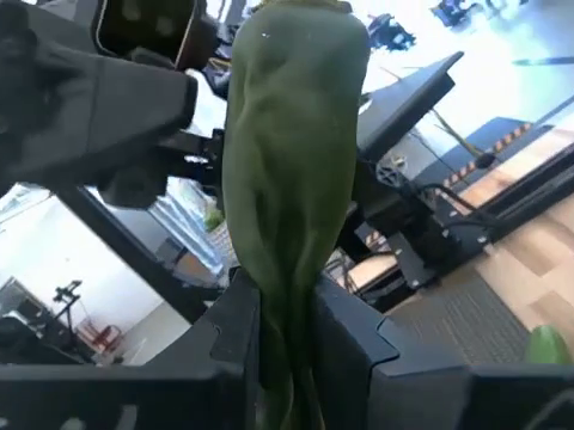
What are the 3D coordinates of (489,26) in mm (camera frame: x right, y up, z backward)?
(2277, 2132, -4621)

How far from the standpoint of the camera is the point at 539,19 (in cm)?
386.6

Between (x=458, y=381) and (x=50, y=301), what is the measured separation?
210.85 inches

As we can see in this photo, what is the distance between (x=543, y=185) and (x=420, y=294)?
0.750 ft

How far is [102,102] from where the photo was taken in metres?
0.11

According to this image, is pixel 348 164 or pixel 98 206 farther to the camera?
pixel 98 206

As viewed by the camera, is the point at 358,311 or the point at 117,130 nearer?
the point at 358,311

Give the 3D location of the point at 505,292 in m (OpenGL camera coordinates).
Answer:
(0.262, -0.093, -0.493)

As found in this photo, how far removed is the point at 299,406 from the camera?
94 millimetres

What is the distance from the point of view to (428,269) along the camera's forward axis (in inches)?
23.37

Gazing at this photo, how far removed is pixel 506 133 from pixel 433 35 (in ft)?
9.01

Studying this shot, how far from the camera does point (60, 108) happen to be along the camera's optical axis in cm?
11.7

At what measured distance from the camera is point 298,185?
0.306ft

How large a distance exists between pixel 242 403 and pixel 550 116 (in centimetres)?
291.9

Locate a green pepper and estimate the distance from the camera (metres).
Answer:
(294,179), 0.093 metres

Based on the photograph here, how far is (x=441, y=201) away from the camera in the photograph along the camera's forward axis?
0.67 meters

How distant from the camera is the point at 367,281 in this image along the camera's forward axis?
2.272 ft

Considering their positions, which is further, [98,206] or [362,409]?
[98,206]
